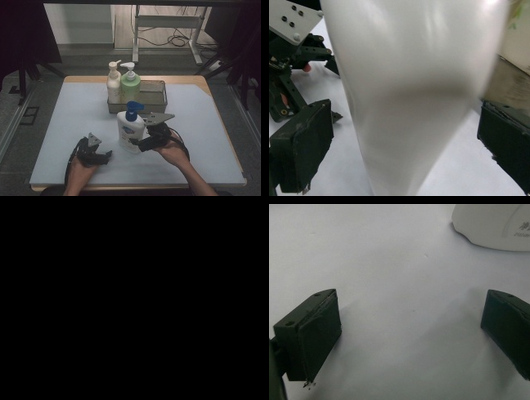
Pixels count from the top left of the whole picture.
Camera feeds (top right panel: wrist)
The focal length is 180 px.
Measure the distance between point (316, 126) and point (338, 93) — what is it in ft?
0.650

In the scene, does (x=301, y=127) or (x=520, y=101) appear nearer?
(x=301, y=127)

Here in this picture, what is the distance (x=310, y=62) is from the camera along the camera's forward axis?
30.3 centimetres

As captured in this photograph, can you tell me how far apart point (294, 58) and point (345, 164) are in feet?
0.461

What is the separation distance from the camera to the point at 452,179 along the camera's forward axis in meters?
0.198

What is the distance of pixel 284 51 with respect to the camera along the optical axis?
0.180m

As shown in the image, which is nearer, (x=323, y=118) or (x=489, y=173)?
(x=323, y=118)

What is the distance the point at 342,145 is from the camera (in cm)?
21.6

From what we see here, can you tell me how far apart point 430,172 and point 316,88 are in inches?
7.96

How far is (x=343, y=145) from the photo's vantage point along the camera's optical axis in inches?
8.51

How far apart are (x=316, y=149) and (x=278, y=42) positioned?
0.149 m

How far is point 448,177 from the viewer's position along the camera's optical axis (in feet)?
0.653

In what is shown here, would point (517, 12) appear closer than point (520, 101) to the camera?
Yes

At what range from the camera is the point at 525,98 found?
0.203 m

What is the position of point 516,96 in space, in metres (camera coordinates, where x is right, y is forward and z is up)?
(0.135, 0.212, 0.001)

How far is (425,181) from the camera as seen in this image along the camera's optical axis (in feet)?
0.642

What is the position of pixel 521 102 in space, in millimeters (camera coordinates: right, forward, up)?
(139, 210, -5)
